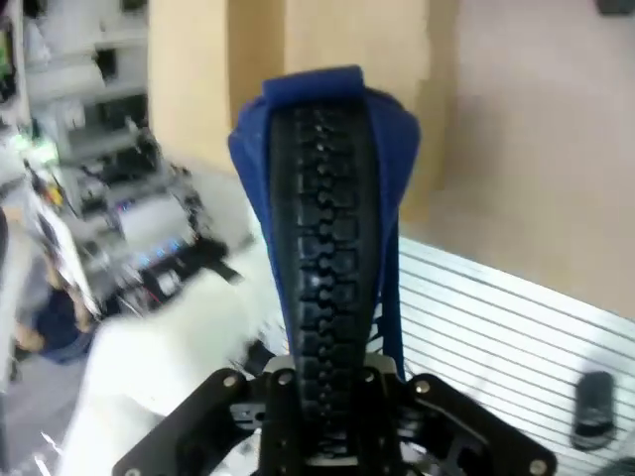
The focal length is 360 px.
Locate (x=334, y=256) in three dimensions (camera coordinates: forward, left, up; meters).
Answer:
(0.080, -0.004, -0.003)

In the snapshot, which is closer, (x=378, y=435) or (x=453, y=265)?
(x=378, y=435)

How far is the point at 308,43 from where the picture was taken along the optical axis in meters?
0.324

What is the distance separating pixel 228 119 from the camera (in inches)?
12.49

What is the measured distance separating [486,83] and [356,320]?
10.34 inches

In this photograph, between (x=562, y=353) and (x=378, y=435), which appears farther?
(x=562, y=353)

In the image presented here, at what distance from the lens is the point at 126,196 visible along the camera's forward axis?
1.778 meters

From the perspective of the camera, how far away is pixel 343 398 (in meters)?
0.089

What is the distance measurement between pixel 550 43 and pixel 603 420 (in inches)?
18.97

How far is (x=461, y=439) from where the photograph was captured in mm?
83

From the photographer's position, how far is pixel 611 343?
1.240 ft

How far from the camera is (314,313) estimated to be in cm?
8.3

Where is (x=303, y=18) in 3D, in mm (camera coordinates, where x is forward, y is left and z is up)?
(313, 15, 229)

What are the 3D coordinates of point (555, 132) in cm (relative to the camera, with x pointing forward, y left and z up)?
(23.6, -19.3, 9.0)

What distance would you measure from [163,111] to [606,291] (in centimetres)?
53.9

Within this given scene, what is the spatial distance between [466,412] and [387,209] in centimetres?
6.1

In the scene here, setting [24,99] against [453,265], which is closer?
[453,265]

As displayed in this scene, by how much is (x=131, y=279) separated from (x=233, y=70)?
2.125m

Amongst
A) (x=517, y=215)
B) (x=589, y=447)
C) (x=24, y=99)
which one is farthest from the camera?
(x=24, y=99)

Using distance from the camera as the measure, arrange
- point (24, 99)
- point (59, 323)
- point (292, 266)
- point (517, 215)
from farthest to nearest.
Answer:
point (59, 323), point (24, 99), point (517, 215), point (292, 266)

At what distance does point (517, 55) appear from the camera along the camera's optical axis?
228 millimetres

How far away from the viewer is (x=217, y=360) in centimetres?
41.1

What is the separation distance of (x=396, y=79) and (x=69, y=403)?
4483mm
